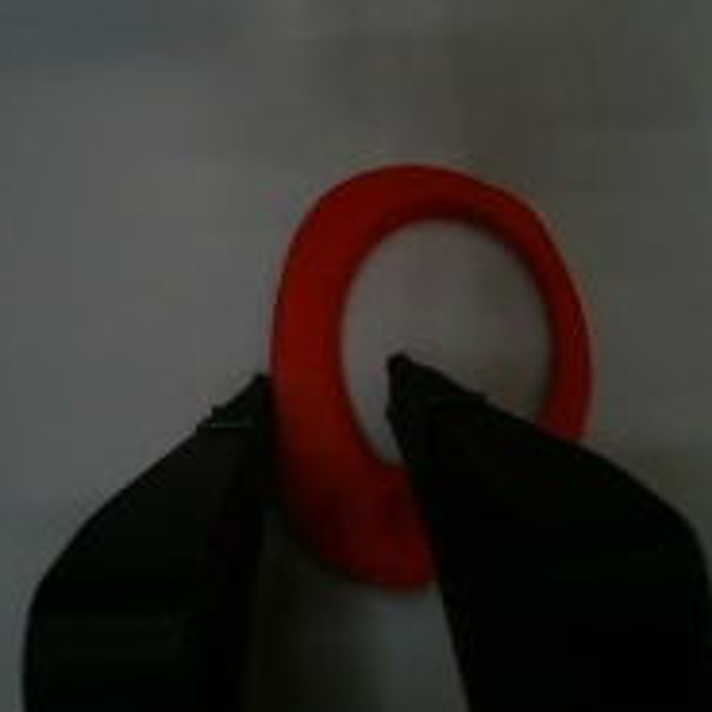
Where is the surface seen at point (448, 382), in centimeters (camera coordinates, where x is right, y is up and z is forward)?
(2.0, -0.4, 13.3)

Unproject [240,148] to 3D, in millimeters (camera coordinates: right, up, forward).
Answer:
(-30, 40, 152)

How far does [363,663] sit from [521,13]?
5.19 inches

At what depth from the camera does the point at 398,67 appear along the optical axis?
0.521 ft

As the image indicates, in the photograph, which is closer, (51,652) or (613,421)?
(51,652)

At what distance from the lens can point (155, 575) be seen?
2.96 inches

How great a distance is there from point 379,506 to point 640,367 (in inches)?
2.71

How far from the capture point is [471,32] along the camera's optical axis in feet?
0.531

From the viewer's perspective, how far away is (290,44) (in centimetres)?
15.9

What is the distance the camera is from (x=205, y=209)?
0.488ft

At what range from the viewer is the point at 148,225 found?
0.147 metres

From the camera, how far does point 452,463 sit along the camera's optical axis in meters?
0.108

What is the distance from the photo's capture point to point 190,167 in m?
0.151

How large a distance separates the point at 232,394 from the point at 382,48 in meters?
0.080

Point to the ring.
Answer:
(444, 332)

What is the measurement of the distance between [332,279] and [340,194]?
0.055 feet

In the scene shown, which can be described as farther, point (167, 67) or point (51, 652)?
point (167, 67)

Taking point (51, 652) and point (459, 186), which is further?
point (459, 186)
